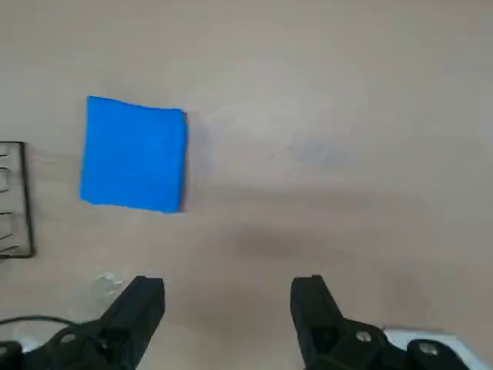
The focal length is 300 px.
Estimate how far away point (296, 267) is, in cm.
56.0
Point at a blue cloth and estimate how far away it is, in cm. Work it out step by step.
Position in the image: (135, 142)
Edge pixels: (127, 206), (139, 106)
Apparent span = sqrt((139 - 127)**2 + (206 - 106)**2) = 101 px
Actual span ~ 17.8 cm
Depth = focal length * actual span / apparent span = 300 * 17.8 / 101 = 52.9 cm
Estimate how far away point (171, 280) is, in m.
0.577
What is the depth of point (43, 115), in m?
0.549
